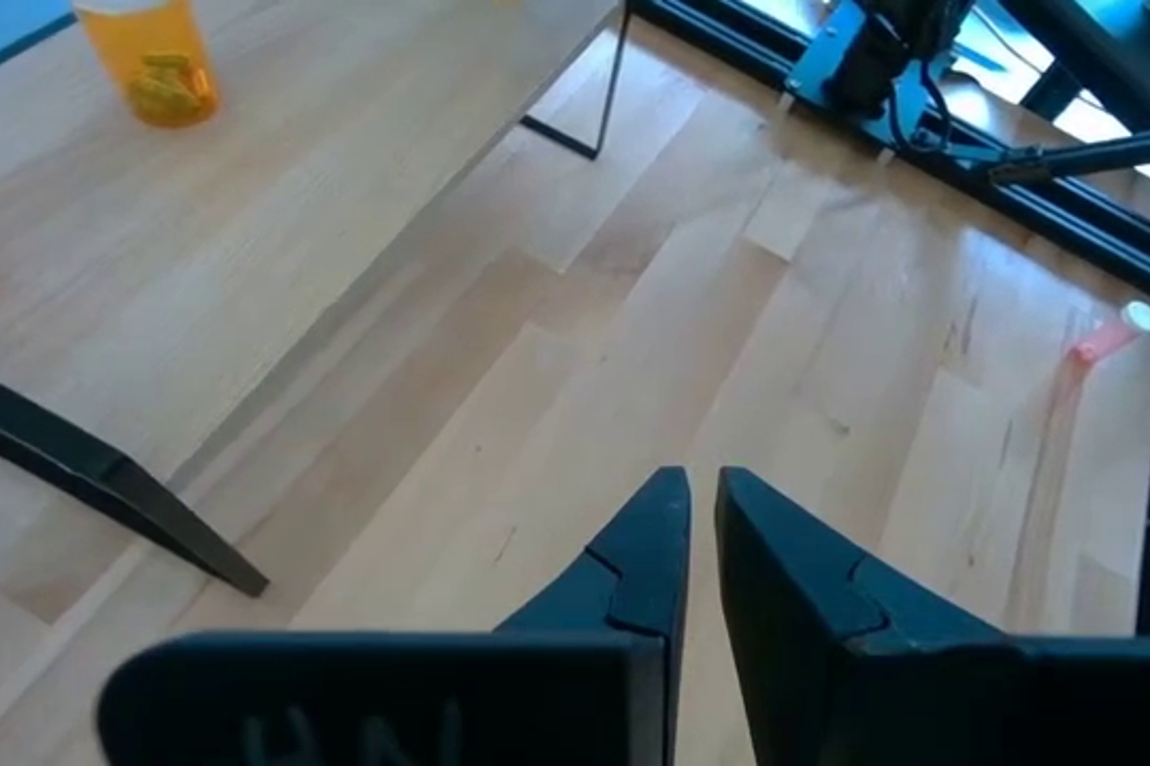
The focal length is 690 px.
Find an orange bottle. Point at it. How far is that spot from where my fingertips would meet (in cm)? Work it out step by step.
Where the fingertips would meet: pixel (697, 509), depth ~ 11.0 cm
Orange bottle: pixel (143, 30), depth ~ 27.3 cm
Ahead = object depth - fingertip depth = 27.3 - 11.0 = 16.3 cm
Right of the fingertips ~ -20.7 cm
Down from the fingertips ~ -16.3 cm
Total distance = sqrt(ahead**2 + right**2 + down**2) = sqrt(16.3**2 + (-20.7)**2 + (-16.3)**2) = 31.0 cm
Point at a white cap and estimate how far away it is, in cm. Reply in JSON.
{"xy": [1142, 318], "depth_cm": 52.0}
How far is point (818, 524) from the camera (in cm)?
8.3
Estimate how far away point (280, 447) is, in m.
0.405
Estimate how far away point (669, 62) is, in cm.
64.8
